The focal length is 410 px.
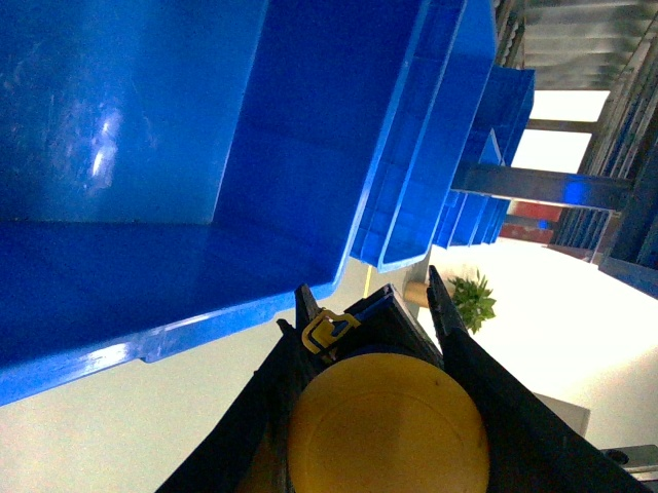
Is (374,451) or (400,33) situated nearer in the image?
(374,451)

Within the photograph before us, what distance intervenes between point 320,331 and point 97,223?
29.5cm

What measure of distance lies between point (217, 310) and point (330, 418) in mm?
192

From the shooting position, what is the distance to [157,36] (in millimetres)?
330

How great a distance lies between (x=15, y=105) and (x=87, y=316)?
160mm

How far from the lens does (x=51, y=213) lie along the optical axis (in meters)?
0.293

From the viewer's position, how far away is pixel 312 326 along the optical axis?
9.5 cm

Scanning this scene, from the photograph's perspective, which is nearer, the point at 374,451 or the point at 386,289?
the point at 374,451

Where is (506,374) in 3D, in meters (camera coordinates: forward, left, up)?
(0.073, -0.032, -0.022)

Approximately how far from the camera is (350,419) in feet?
0.232

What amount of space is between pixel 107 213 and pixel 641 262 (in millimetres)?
691

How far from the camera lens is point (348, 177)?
384mm

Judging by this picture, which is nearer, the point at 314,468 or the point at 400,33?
the point at 314,468

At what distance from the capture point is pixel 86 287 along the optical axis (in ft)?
0.731

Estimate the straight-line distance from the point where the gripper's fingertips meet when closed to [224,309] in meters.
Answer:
0.173

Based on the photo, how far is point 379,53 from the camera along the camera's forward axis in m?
0.367

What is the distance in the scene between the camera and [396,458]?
6.8 centimetres

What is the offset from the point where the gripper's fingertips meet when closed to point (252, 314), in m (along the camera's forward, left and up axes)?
(0.185, 0.062, -0.022)

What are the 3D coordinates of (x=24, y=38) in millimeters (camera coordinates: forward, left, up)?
(252, 189, 132)

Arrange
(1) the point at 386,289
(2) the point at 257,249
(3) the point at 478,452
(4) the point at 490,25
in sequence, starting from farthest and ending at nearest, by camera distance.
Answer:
(4) the point at 490,25, (2) the point at 257,249, (1) the point at 386,289, (3) the point at 478,452

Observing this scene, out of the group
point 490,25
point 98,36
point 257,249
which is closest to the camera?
point 98,36

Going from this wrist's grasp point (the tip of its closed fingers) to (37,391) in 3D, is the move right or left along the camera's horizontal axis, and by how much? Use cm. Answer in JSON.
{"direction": "left", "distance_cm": 12.3}

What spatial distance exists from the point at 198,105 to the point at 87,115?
0.354ft

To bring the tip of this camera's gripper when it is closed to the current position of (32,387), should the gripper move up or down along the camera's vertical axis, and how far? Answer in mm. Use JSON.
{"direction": "down", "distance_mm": 31}

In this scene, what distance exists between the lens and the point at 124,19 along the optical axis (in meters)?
0.304

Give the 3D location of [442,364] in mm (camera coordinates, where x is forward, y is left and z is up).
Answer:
(84, -23, -23)

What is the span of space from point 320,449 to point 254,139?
0.390 m
